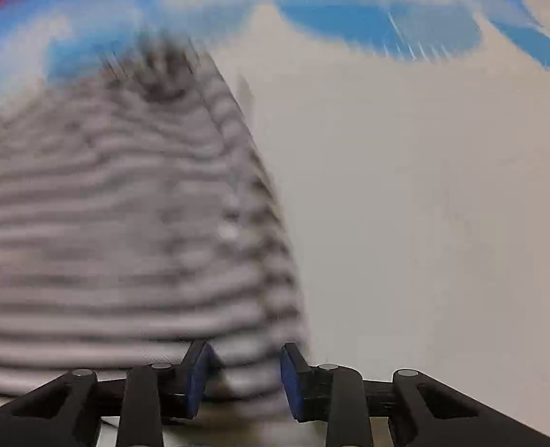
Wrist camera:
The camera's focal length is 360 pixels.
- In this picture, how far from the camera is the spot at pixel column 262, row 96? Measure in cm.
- It's 28.5 centimetres away.
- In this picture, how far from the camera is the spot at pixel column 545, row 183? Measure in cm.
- It's 23.5 centimetres away.
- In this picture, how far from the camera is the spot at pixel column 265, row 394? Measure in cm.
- It's 13.9 centimetres away.
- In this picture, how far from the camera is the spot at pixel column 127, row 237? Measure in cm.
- It's 17.5 centimetres away.
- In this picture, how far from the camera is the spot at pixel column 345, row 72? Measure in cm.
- It's 30.2 centimetres away.
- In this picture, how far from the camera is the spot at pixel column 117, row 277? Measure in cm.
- It's 16.4 centimetres away.
